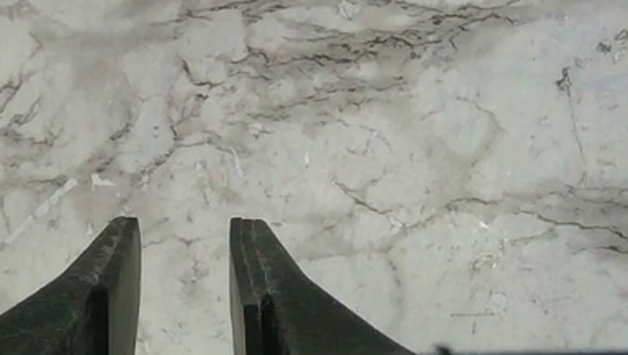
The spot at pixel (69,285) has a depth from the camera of 0.100 m.
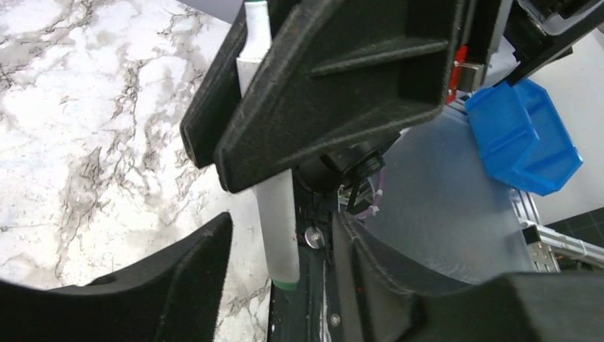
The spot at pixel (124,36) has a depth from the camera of 0.429 m.
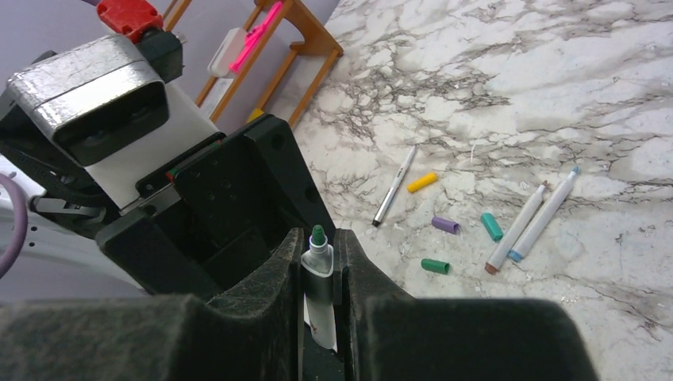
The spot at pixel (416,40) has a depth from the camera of 0.597 m.
